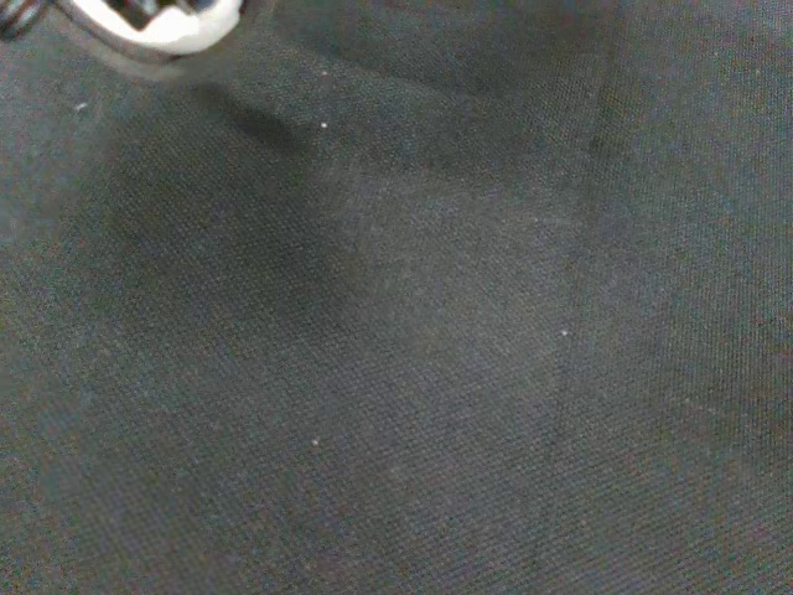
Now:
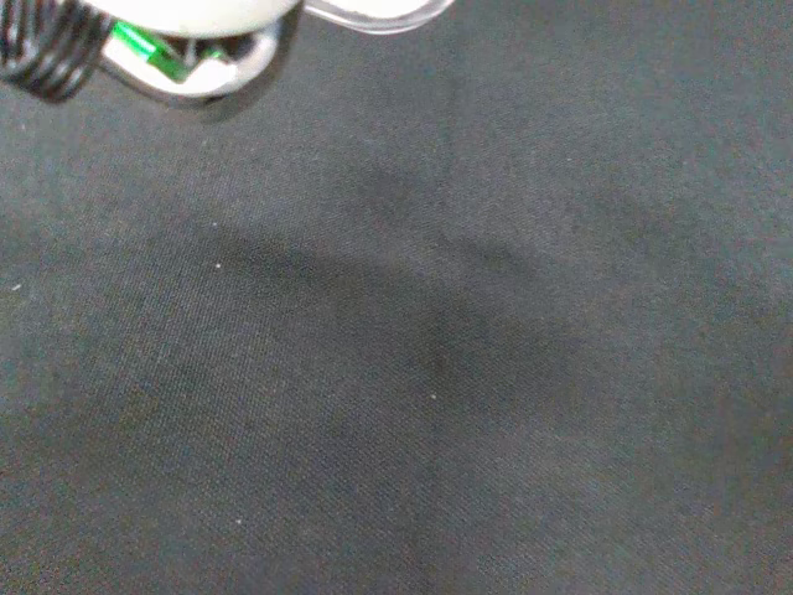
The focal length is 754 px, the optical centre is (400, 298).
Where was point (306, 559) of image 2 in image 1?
[390, 500]
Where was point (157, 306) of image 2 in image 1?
[245, 161]
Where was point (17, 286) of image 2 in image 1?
[82, 106]
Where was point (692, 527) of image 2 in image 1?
out of view
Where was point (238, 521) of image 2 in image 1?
[314, 438]
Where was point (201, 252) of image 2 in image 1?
[304, 104]
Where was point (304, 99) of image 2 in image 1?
out of view
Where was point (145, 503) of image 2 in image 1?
[206, 397]
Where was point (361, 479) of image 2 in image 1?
[465, 415]
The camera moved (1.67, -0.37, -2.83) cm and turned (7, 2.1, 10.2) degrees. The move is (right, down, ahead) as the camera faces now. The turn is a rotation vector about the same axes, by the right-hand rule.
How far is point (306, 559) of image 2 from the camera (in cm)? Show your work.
Same point in image 1: (390, 500)
Lens distortion: small
With the camera's turn undone = (390, 500) rotated by (-7, -2.1, -10.2) degrees = (407, 603)
Disparity in x = 407 − 306 = 101 px
Pixels from centre = 407 − 400 = 7 px
Depth = (focal length × move right − pixels from centre × move ahead) ÷ disparity = (754 × 1.67 − 7 × (-2.83)) ÷ 101 = (1259.18 − (-19.81)) ÷ 101 = 1278.99 ÷ 101 = 12.7 cm
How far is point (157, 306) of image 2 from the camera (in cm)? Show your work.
Same point in image 1: (245, 161)
Lens distortion: small
With the camera's turn undone = (245, 161) rotated by (-7, -2.1, -10.2) degrees = (205, 285)
Disparity in x = 205 − 157 = 48 px
Pixels from centre = 205 − 400 = -195 px
Depth = (focal length × move right − pixels from centre × move ahead) ÷ disparity = (754 × 1.67 − (-195) × (-2.83)) ÷ 48 = (1259.18 − 551.85) ÷ 48 = 707.33 ÷ 48 = 14.7 cm
